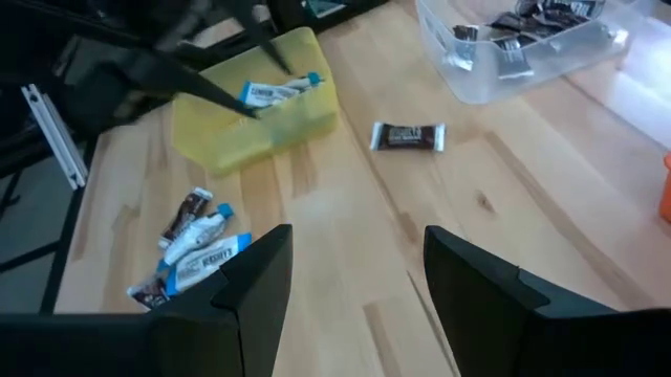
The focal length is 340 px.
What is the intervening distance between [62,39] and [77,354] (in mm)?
586

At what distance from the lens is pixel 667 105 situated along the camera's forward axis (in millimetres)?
291

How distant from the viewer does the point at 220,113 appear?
454mm

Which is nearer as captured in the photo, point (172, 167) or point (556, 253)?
point (556, 253)

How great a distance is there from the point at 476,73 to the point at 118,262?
0.426 m

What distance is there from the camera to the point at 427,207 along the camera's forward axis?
11.93 inches

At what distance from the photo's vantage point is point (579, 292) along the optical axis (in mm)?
233

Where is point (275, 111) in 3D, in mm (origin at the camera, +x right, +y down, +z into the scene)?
(-61, -79, 355)

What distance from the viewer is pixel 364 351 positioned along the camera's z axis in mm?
252

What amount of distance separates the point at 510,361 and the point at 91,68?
10.78 inches

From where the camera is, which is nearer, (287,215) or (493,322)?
(493,322)

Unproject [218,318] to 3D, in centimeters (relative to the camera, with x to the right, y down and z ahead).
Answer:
(-1.8, 2.1, 5.4)

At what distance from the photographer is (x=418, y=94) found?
0.386 metres

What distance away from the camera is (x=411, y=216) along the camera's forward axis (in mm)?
303

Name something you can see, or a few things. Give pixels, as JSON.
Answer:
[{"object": "blue-and-white bar", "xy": [275, 93]}]

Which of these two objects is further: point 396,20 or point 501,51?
point 396,20

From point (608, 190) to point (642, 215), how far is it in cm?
2.7

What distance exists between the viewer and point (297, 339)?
0.272 m
